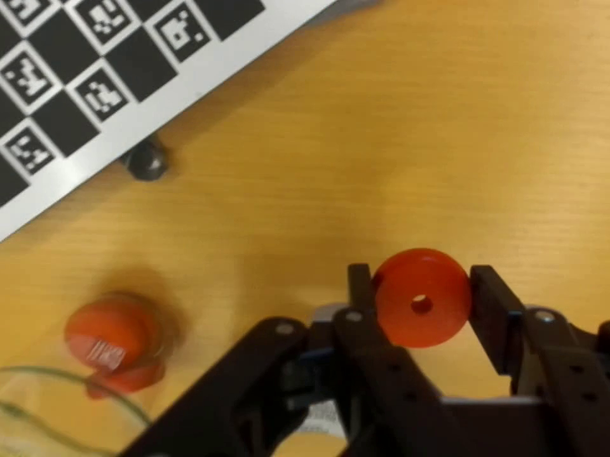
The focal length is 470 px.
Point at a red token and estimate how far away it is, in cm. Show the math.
Pixel: (422, 279)
Edges: (418, 248), (428, 346)
Apparent size = √((428 − 418)² + (346 − 248)²) = 99 px
Actual size ≈ 3.6 cm
Depth = focal length × actual size ÷ apparent size = 470 × 3.6 ÷ 99 = 17.1 cm
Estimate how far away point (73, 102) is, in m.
0.178
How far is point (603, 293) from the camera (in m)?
0.237
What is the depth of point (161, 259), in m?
0.229
